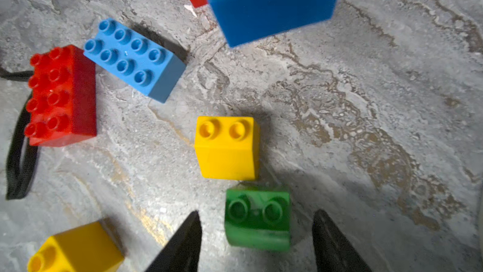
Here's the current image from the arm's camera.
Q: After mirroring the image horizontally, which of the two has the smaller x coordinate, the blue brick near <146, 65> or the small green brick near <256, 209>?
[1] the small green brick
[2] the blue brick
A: 1
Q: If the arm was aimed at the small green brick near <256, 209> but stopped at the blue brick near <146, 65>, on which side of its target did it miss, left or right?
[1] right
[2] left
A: 2
